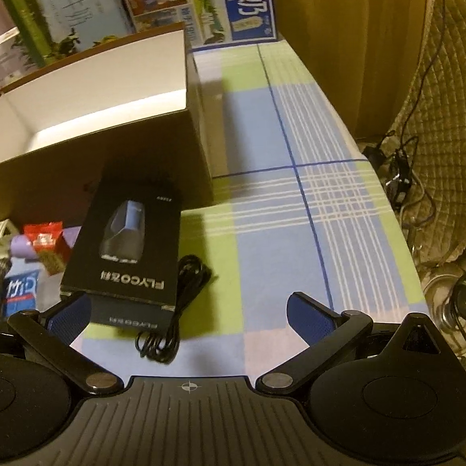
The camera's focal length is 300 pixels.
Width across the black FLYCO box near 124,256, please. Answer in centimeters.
7.8

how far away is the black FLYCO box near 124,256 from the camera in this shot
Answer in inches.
8.3

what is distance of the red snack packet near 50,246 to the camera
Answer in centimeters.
26.6

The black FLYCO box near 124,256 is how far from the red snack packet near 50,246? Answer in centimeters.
10.3

